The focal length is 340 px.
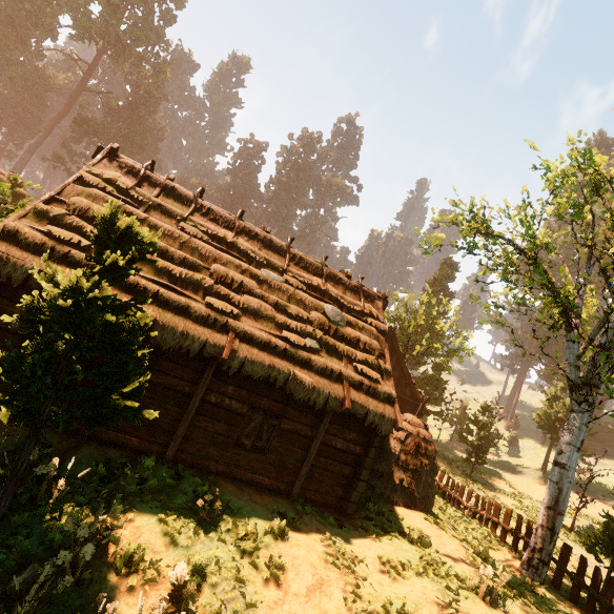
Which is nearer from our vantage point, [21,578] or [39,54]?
[21,578]

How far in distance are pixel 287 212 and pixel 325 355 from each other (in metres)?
65.4

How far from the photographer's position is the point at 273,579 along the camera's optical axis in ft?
24.3

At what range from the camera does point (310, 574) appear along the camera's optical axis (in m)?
7.78

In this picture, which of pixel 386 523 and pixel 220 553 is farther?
pixel 386 523

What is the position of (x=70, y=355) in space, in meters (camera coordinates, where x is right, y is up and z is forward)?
(-4.60, -0.94, 6.52)

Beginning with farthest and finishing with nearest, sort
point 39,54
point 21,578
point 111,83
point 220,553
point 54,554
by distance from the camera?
point 111,83
point 39,54
point 220,553
point 54,554
point 21,578

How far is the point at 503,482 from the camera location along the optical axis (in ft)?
100

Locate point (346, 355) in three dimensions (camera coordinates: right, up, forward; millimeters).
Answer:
(1371, -1700, 11909)

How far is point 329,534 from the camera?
9.34 meters

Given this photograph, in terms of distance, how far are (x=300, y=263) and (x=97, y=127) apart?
171ft

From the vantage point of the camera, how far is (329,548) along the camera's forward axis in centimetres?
875

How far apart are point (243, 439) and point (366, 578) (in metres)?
4.53

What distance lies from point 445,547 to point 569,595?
14.4 feet

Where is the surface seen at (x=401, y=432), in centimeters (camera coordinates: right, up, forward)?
(362, -483, 1318)

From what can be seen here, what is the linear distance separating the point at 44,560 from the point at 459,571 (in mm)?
9499

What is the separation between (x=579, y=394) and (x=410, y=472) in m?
6.29

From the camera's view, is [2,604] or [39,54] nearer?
[2,604]

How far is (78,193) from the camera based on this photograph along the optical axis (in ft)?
32.5

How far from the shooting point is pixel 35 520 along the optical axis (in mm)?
6639

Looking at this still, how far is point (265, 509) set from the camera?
9.30 metres

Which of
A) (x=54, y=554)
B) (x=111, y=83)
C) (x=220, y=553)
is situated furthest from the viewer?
(x=111, y=83)

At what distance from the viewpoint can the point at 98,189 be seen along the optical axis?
34.4 ft
